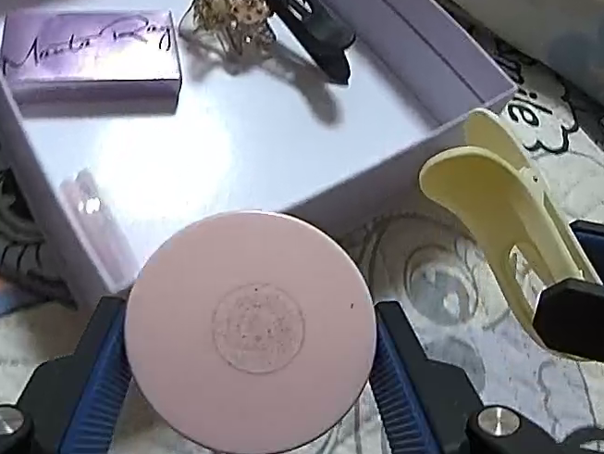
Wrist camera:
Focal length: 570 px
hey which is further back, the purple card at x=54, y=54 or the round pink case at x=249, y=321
purple card
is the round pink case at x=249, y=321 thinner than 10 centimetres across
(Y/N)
Y
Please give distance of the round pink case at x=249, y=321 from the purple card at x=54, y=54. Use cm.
20.0
